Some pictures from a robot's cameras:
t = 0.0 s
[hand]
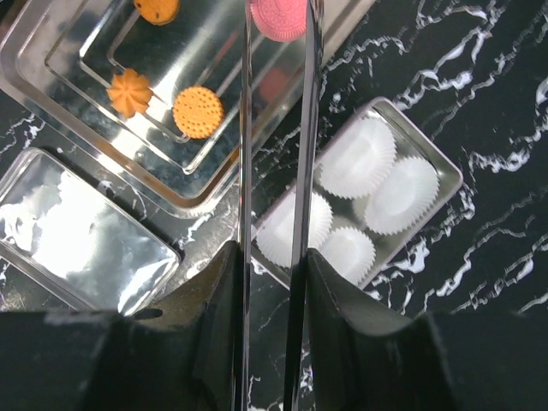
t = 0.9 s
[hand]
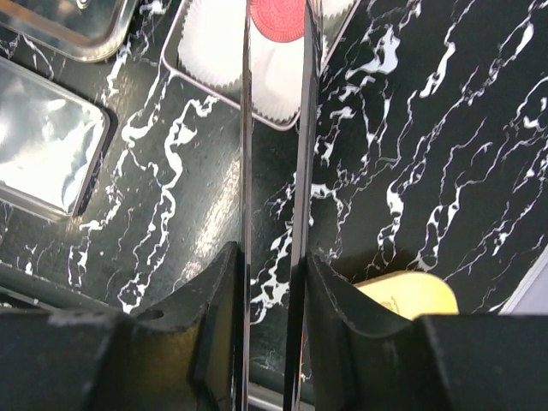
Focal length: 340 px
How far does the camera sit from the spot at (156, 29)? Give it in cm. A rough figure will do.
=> 29 cm
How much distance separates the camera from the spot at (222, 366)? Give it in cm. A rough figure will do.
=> 8 cm
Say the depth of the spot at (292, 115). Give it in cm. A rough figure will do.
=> 28 cm
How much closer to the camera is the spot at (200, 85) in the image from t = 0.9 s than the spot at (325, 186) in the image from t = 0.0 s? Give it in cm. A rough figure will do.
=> 7 cm
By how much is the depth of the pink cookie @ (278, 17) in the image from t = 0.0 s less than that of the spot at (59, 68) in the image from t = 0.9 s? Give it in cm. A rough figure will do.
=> 10 cm
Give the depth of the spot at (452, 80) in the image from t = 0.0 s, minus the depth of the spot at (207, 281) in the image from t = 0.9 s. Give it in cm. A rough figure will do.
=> 25 cm
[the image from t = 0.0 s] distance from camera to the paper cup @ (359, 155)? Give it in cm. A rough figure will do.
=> 32 cm
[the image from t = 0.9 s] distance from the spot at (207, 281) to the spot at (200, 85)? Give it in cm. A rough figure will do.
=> 20 cm
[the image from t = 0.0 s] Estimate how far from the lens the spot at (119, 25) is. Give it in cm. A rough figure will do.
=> 32 cm
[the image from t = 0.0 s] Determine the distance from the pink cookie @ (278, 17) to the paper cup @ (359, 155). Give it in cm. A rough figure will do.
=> 16 cm
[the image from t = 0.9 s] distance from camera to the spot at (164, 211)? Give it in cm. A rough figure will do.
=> 33 cm
